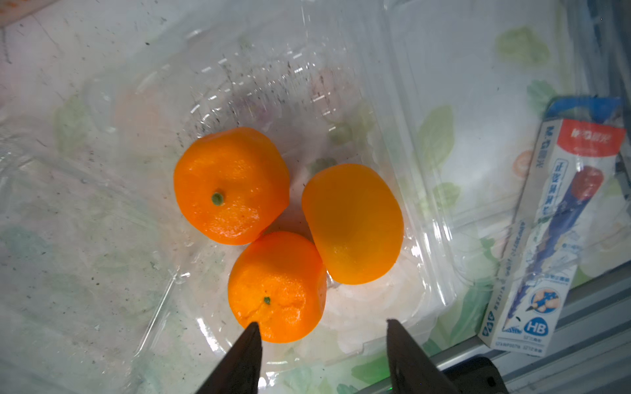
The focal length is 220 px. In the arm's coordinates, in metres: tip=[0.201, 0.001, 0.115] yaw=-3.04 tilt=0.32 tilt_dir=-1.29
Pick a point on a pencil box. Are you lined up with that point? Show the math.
Pencil box: pixel (552, 238)
Spot straight below the gripper: (324, 267)
Gap right in the picture ~ 0.179 m
Gap up in the picture ~ 0.012 m
Picture right, in the arm's axes = (cos(yaw), sin(yaw)) = (cos(-3.04), sin(-3.04)) = (-0.995, -0.101)
Picture up, in the arm's axes = (-sin(yaw), cos(yaw)) = (0.101, -0.995)
Move = gap right * picture right + gap up * picture up = 0.179 * (-0.995, -0.101) + 0.012 * (0.101, -0.995) = (-0.177, -0.030) m
Goal = tip + move = (0.201, 0.001) + (-0.177, -0.030) = (0.024, -0.029) m
Length of the move = sqrt((-0.177)**2 + (-0.030)**2) = 0.180 m
Lined up (within 0.02 m)? 0.180 >= 0.02, so no
